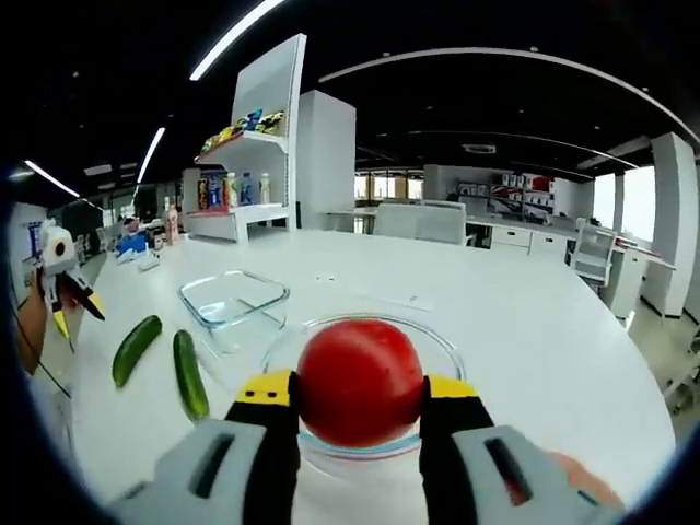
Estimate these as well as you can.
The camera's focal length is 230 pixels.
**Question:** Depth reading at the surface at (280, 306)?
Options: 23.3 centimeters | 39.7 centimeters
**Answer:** 39.7 centimeters

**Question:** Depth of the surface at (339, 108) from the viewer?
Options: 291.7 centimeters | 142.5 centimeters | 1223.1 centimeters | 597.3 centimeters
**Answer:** 291.7 centimeters

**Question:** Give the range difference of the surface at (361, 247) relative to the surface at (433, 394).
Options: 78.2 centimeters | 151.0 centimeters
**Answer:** 78.2 centimeters

